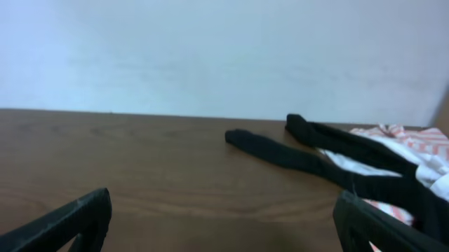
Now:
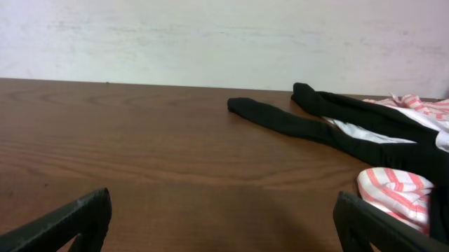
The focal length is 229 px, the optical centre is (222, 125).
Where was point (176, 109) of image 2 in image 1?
[176, 140]
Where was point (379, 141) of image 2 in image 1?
[366, 173]
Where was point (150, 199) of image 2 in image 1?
[153, 232]
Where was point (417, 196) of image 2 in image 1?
hidden
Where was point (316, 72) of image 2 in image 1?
[307, 103]
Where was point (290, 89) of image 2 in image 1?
[284, 119]
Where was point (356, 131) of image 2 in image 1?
[344, 162]
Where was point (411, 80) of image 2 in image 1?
[397, 111]
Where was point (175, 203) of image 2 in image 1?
[176, 236]
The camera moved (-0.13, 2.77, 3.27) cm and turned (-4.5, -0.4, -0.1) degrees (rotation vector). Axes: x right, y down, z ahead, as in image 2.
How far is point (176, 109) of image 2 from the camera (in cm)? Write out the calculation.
In image 1: (176, 140)
Lens distortion: small
With the camera's turn undone = (176, 140) rotated by (4.5, 0.4, 0.1) degrees = (178, 122)
Disparity in y = 122 - 109 = 13 px
Pixels from centre = 122 - 125 = -3 px
Depth = (focal length · move down - pixels from centre · move ahead) / disparity = (229 · 2.77 - (-3) · 3.27) / 13 = (634.33 - (-9.81)) / 13 = 644.14 / 13 = 49.5 cm
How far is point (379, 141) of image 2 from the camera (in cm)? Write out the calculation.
In image 1: (366, 173)
Lens distortion: small
With the camera's turn undone = (366, 173) rotated by (4.5, 0.4, 0.1) degrees = (366, 155)
Disparity in y = 155 - 141 = 14 px
Pixels from centre = 155 - 125 = 30 px
Depth = (focal length · move down - pixels from centre · move ahead) / disparity = (229 · 2.77 - 30 · 3.27) / 14 = (634.33 - 98.1) / 14 = 536.23 / 14 = 38.3 cm
